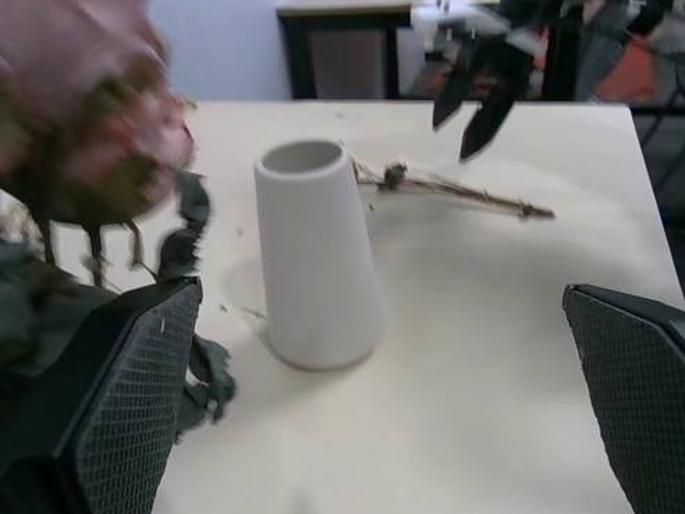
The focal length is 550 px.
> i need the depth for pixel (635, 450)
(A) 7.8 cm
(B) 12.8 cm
A
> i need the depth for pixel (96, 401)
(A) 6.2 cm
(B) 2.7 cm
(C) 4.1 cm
A
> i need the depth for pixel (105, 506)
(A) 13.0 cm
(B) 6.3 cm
B
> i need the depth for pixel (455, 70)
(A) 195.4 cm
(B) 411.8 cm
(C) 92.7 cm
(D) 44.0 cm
D
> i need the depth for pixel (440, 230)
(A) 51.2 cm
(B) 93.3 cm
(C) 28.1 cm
A
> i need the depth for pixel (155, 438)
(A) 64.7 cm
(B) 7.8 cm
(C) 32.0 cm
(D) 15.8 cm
B
